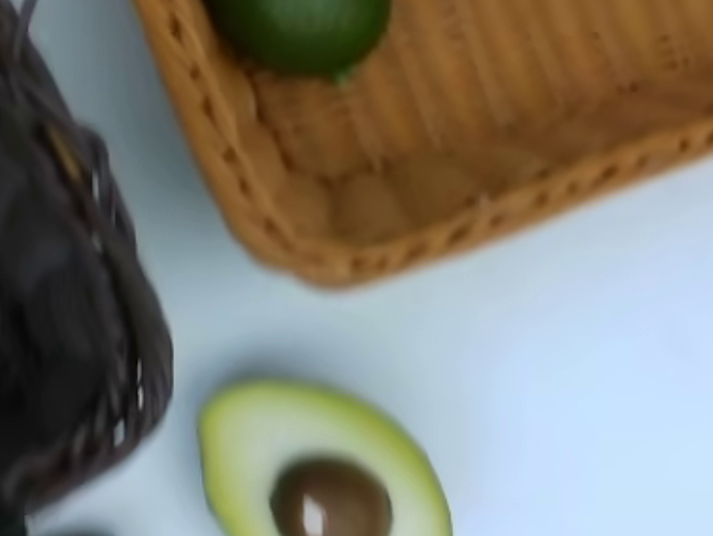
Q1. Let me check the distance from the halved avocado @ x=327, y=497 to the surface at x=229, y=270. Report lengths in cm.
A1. 8.6

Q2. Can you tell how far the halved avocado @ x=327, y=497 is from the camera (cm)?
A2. 35.5

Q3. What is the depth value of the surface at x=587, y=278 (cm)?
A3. 42.1

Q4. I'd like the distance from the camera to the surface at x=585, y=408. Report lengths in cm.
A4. 41.9

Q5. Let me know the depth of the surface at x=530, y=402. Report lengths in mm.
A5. 415

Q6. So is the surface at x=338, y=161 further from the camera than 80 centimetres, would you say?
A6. no

